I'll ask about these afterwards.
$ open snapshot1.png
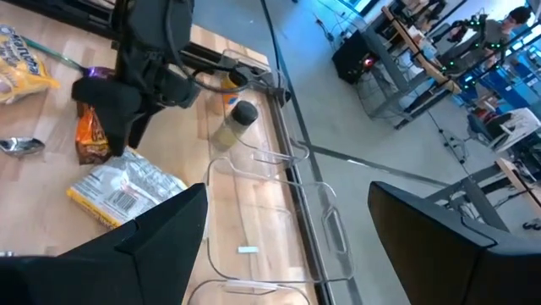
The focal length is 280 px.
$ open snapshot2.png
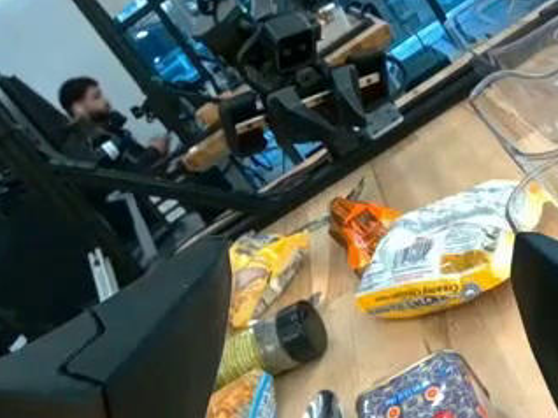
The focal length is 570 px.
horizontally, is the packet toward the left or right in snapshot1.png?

left

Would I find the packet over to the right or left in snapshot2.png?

right

